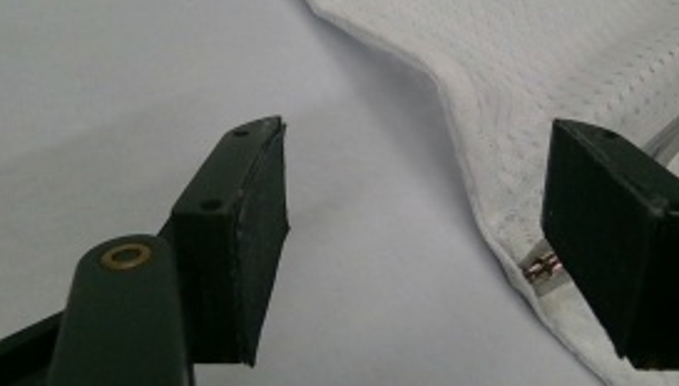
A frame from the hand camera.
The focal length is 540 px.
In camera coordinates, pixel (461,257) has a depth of fifteen centimetres.
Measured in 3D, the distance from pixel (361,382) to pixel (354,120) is seven centimetres.
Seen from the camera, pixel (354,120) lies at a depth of sixteen centimetres.
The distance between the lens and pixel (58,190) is thirteen centimetres.
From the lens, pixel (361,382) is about fourteen centimetres away.
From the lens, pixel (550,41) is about nineteen centimetres away.
